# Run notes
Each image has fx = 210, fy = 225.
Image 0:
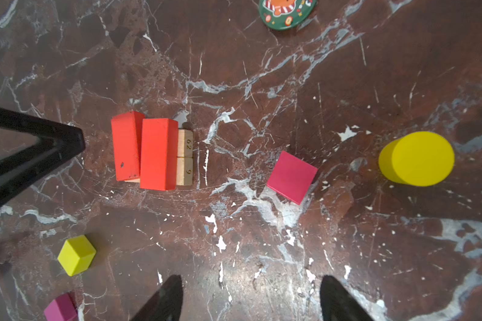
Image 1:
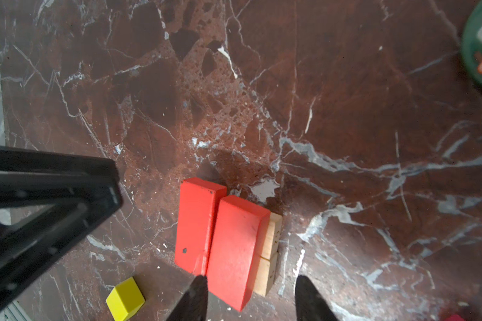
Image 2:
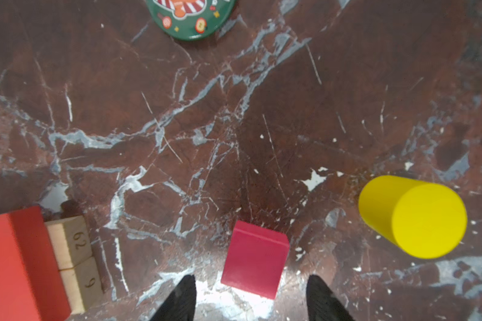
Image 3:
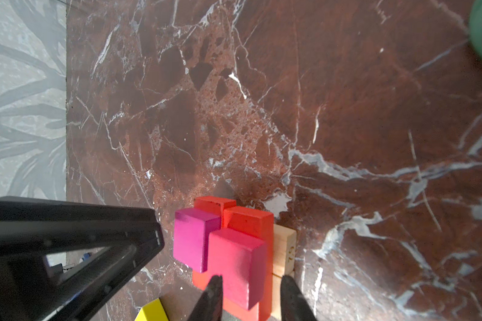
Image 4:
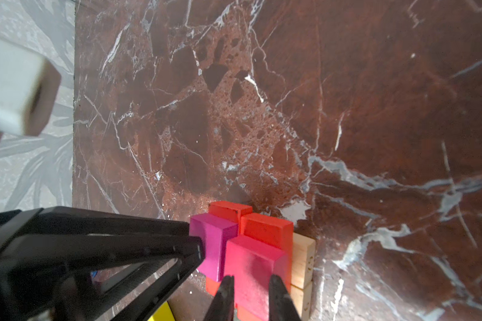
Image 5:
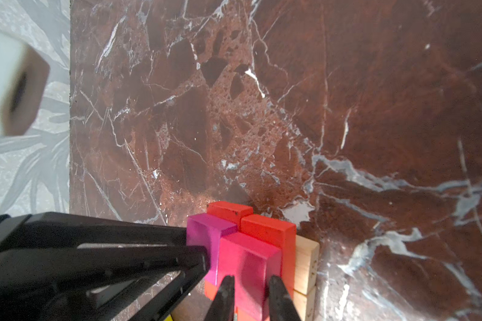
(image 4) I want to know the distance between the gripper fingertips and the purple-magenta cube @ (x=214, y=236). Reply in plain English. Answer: About 3.5 centimeters straight-line.
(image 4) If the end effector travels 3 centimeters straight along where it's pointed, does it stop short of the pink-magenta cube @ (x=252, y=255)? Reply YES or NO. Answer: NO
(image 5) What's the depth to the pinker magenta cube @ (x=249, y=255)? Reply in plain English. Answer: I'd say 9.9 centimeters.
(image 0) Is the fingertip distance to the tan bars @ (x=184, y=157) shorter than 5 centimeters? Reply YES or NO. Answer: NO
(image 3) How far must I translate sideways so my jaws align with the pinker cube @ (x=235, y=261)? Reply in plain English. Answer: Should be 0.5 centimeters left.
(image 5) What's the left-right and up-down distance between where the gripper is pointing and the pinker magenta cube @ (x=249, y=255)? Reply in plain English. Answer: Correction is 0.1 centimeters right and 0.8 centimeters up.
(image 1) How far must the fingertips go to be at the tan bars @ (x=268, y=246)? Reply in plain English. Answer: The tan bars @ (x=268, y=246) are 3.9 centimeters away.
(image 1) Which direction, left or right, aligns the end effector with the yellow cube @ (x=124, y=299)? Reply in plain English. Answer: left
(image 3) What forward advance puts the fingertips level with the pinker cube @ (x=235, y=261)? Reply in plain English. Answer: About 1.3 centimeters, forward only.
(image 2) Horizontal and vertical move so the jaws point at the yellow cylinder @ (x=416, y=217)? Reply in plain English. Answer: You'd go 7.1 centimeters right and 3.2 centimeters up.
